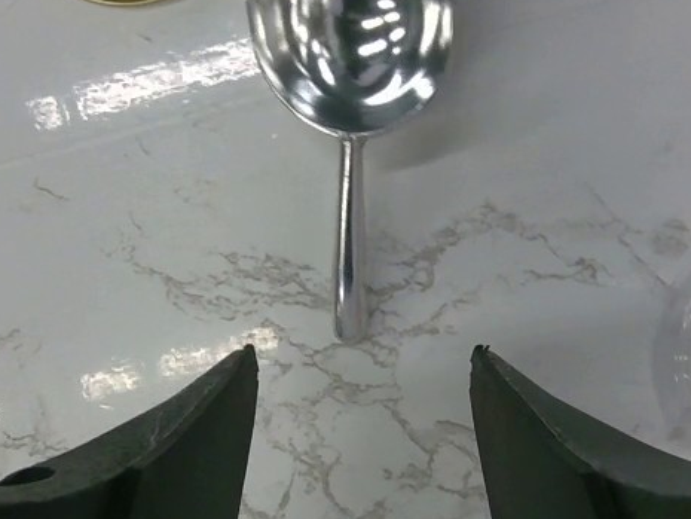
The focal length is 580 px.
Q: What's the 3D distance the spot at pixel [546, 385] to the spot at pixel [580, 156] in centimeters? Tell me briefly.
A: 7.9 centimetres
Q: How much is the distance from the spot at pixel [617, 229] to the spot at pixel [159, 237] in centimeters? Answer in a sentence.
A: I get 15.6 centimetres.
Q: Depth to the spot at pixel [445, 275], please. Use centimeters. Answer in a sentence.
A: The camera is 19.8 centimetres from the spot at pixel [445, 275].
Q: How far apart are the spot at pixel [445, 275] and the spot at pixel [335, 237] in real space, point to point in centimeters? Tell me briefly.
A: Straight line: 4.0 centimetres.
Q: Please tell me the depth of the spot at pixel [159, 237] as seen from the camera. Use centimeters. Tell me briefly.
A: Roughly 20.3 centimetres.
